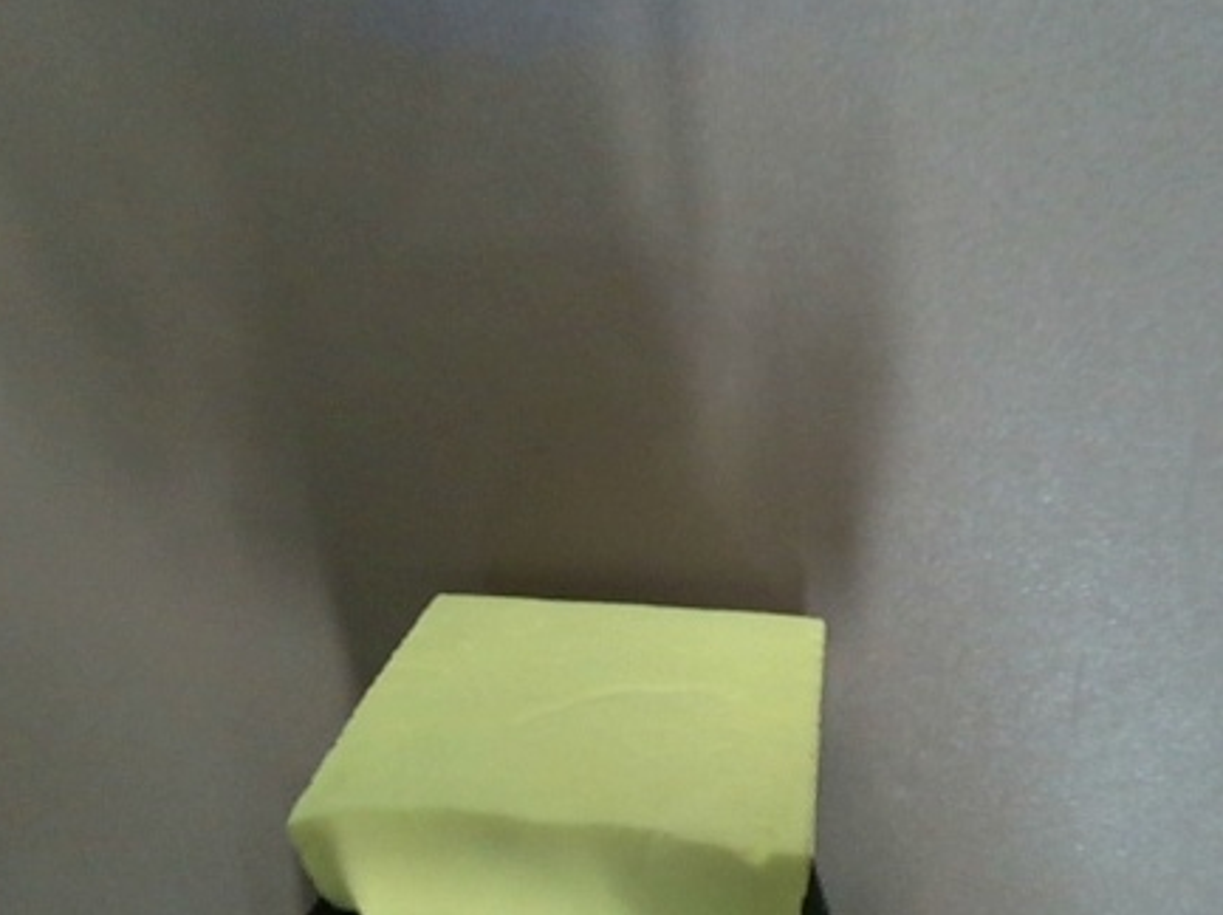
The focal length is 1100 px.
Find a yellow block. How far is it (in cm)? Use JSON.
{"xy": [563, 803], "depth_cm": 12.7}
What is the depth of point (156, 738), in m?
0.205
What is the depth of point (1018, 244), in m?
0.157
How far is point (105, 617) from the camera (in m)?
0.198
